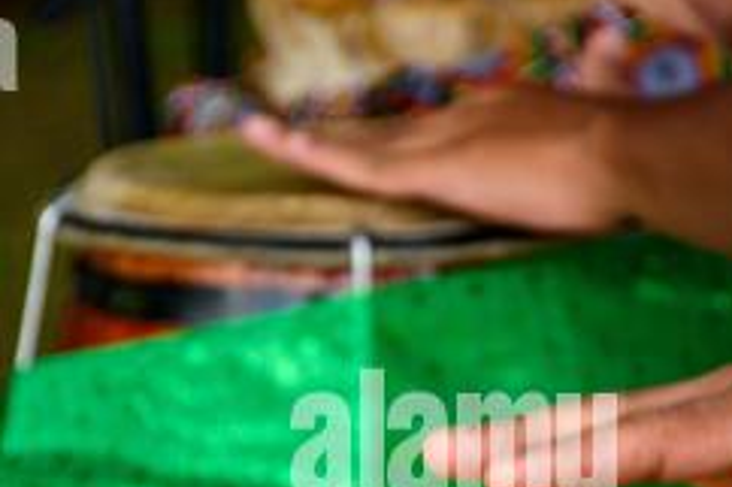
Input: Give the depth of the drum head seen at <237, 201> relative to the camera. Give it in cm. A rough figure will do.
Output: approx. 218 cm
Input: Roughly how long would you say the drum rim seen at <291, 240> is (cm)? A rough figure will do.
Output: approx. 26 cm
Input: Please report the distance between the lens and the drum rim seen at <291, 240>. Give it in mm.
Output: approx. 2152 mm
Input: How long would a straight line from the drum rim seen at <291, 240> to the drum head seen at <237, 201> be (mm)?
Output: approx. 47 mm
